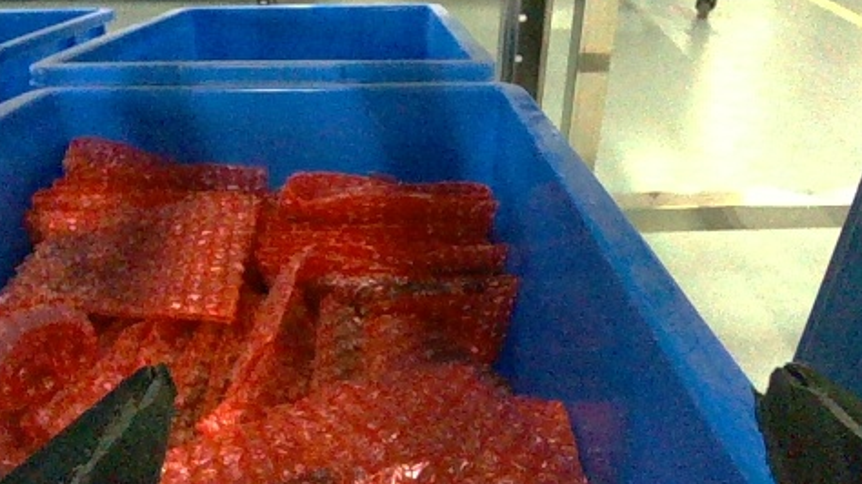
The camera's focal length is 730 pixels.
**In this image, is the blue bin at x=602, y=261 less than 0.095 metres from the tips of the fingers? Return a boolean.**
False

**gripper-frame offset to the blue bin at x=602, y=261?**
0.064 metres right, 0.075 metres down, 0.145 metres forward

